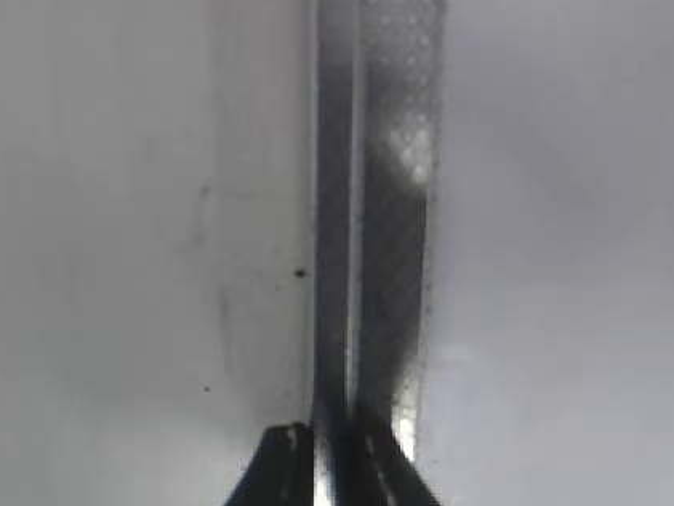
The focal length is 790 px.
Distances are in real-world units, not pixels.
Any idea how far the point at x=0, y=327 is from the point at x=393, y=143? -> 2.8 in
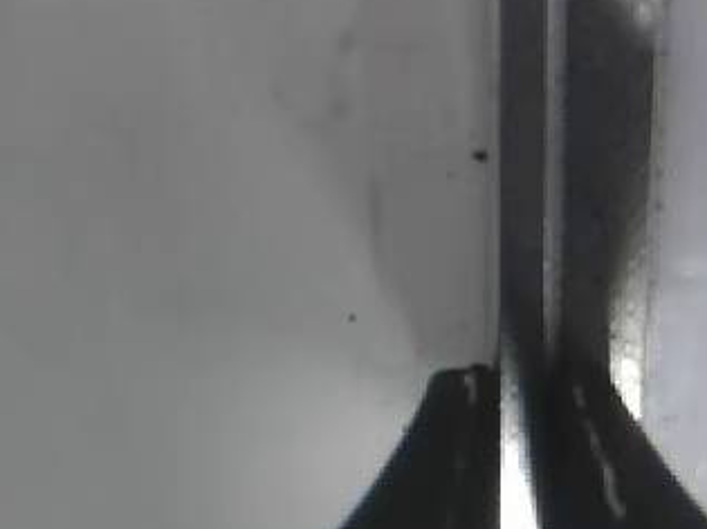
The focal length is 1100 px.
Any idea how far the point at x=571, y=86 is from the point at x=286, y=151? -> 1.3 in
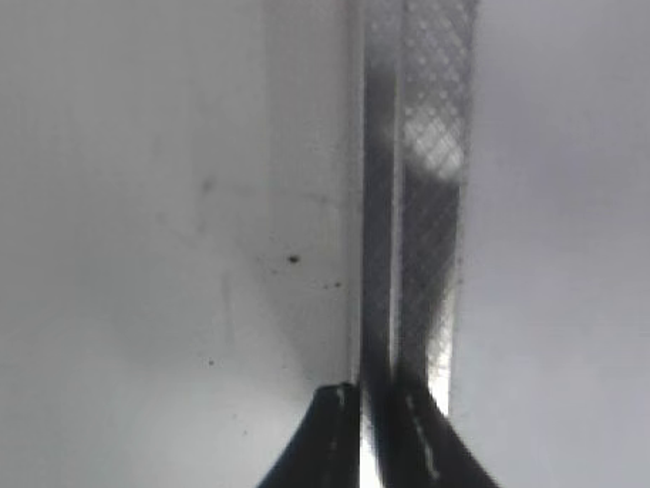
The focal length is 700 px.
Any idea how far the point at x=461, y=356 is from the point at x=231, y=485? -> 2.1 in
